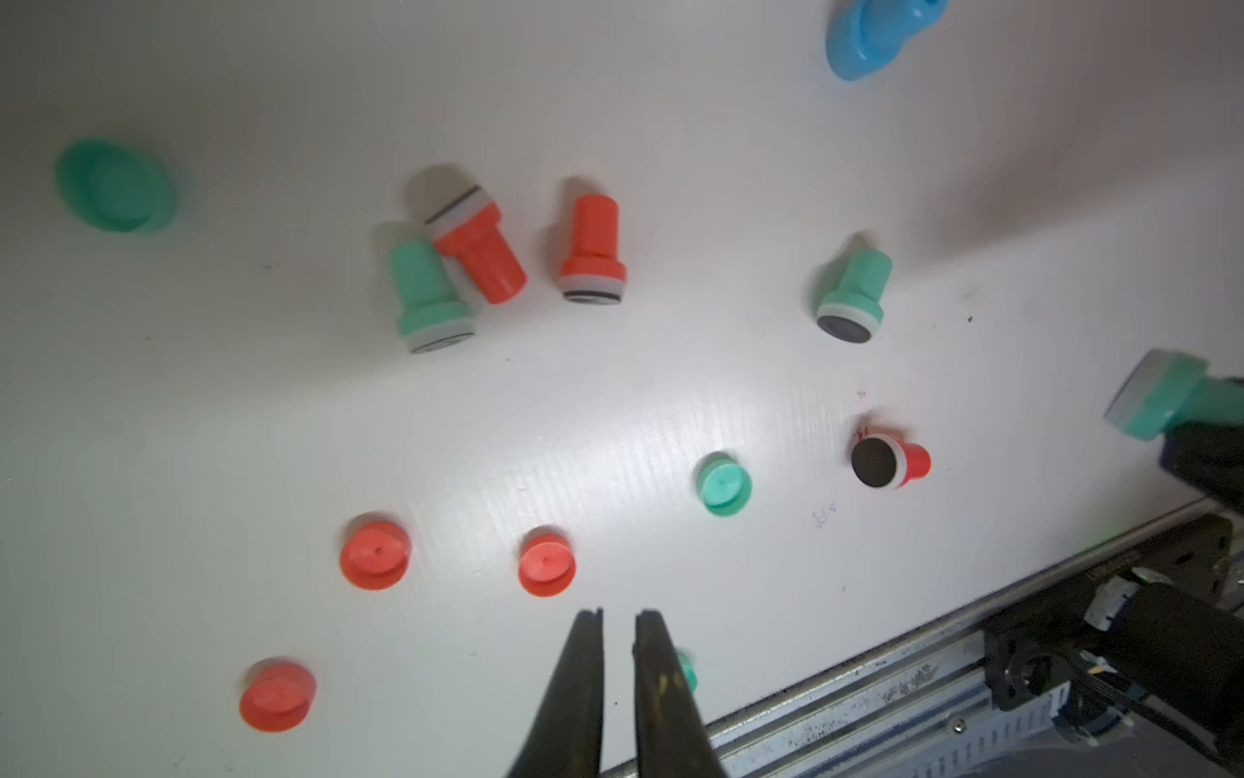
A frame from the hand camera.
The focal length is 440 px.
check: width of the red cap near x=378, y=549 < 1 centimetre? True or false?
false
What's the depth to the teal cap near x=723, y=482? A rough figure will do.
About 0.22 metres.
